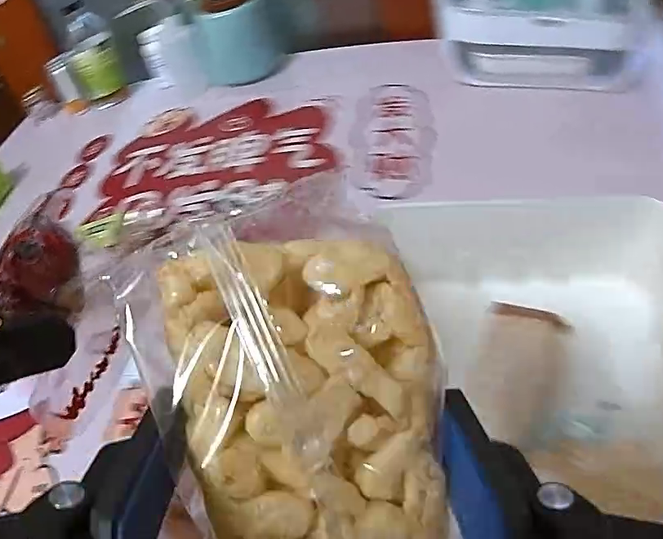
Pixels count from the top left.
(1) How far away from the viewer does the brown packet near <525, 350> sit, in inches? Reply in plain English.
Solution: 13.1 inches from the camera.
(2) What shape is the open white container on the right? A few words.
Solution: Rectangular with rounded corners
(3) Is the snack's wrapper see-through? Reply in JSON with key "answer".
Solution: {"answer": "yes"}
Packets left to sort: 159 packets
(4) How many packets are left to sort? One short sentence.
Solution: There are 159 packets left to sort.
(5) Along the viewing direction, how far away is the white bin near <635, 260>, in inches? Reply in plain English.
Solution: 13.7 inches from the camera.
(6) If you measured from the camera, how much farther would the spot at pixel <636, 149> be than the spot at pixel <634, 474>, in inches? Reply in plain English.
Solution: Close to 9.2 inches.
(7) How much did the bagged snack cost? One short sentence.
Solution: The photo can't show what the snack cost.
